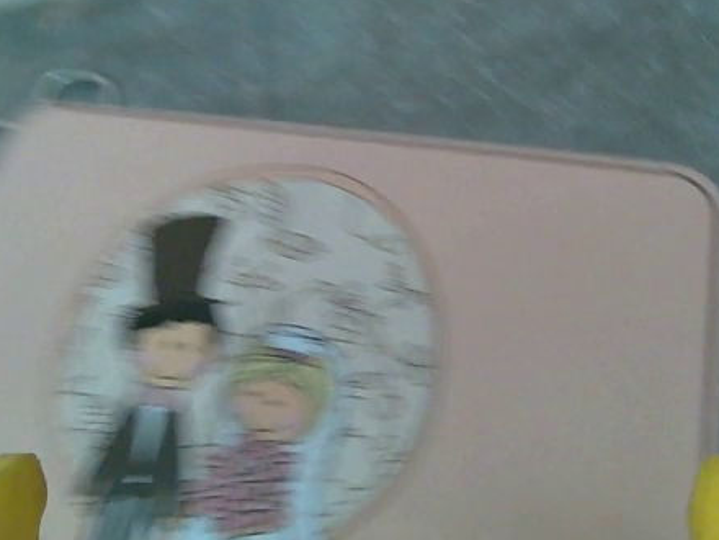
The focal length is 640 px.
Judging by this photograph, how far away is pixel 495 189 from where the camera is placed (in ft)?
0.615

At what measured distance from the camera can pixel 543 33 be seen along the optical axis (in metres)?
0.311

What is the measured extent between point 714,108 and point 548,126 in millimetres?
72

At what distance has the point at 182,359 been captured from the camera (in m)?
0.187

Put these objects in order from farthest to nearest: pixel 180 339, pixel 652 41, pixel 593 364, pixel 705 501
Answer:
pixel 652 41
pixel 180 339
pixel 593 364
pixel 705 501

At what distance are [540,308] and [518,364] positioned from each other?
1.6cm

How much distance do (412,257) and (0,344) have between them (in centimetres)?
13.2

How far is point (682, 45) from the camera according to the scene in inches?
11.53

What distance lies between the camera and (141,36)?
36.8 centimetres

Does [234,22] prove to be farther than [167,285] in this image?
Yes

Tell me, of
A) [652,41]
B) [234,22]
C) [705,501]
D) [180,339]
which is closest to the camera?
[705,501]

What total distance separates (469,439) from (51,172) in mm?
169

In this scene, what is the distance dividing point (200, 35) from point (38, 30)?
0.370 feet

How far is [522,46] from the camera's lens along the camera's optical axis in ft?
1.021

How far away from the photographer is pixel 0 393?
195 mm

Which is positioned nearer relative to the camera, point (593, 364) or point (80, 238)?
point (593, 364)

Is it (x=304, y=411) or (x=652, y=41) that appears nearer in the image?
(x=304, y=411)

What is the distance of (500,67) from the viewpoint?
30.8 cm

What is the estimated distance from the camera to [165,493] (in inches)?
6.80

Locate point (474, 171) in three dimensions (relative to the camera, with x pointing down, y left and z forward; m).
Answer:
(-0.030, -0.035, 0.191)

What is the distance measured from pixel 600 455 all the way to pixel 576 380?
0.019 m

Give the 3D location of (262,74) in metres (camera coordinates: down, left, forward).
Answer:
(-0.104, 0.052, 0.338)

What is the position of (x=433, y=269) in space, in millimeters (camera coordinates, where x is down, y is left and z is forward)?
(0, -21, 181)
